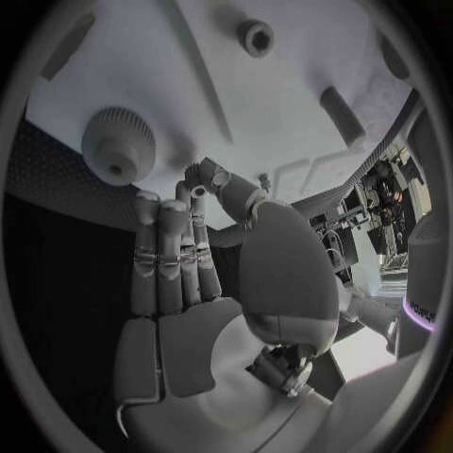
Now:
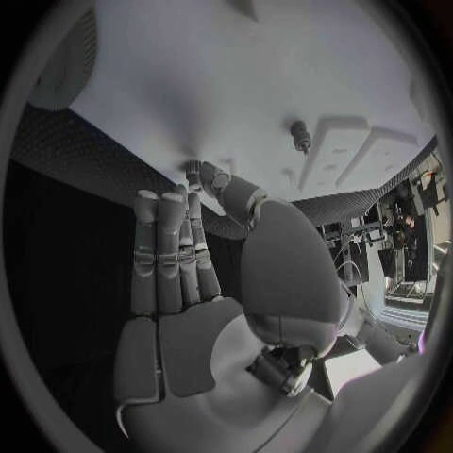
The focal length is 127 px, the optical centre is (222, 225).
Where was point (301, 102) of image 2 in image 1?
[263, 165]
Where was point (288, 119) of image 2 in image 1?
[256, 174]
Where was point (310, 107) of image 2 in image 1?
[268, 166]
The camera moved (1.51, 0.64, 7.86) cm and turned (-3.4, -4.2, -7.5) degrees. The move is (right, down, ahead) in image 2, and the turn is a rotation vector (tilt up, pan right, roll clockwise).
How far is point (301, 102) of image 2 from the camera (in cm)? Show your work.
Same point in image 1: (263, 165)
Lens distortion: too large to triangulate
Depth by eye ≈ 6.1 cm
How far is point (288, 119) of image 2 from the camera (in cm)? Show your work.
Same point in image 1: (256, 174)
Lens distortion: too large to triangulate
Depth by eye ≈ 7.6 cm
